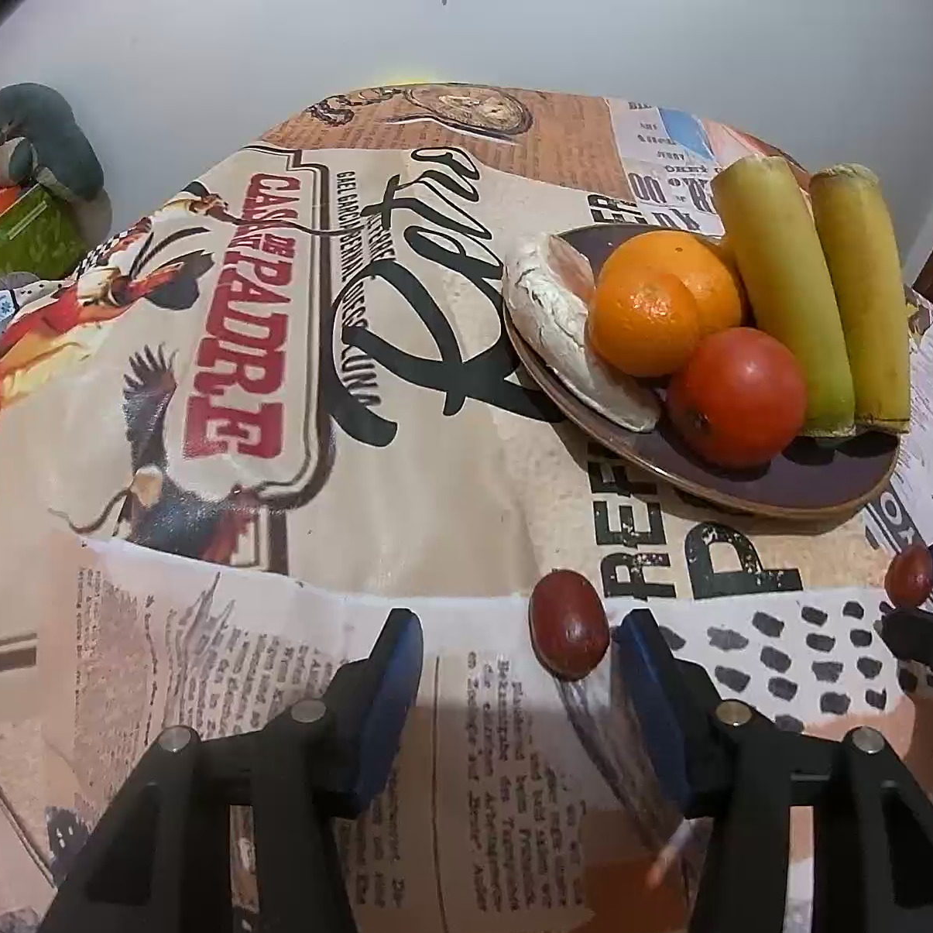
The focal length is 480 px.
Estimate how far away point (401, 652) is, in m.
0.104
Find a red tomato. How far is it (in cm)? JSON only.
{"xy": [735, 403], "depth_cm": 13.5}
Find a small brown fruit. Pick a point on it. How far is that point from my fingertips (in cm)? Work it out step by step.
Where the fingertips would meet: at (522, 623), depth ~ 13.1 cm
Small brown fruit: at (567, 616), depth ~ 11.6 cm
Ahead = object depth - fingertip depth = 11.6 - 13.1 = -1.5 cm
Right of the fingertips ~ 1.1 cm
Down from the fingertips ~ -0.5 cm
Distance = sqrt(ahead**2 + right**2 + down**2) = sqrt((-1.5)**2 + 1.1**2 + (-0.5)**2) = 1.9 cm
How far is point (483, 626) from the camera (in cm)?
12.8
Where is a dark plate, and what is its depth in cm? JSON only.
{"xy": [813, 480], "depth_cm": 15.8}
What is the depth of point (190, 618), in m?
0.108
